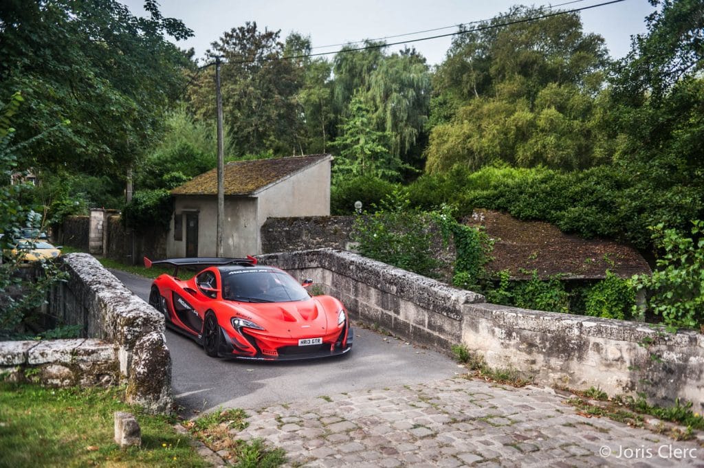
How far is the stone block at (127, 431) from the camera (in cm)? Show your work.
Edges: (127, 412), (127, 447)
Actual size ~ 27.0 cm
Size in the image = 447 - 412 = 35 px
Focal length ~ 590 px
Distance = focal length * actual size / size in the image = 590 * 27.0 / 35 = 455.1 cm
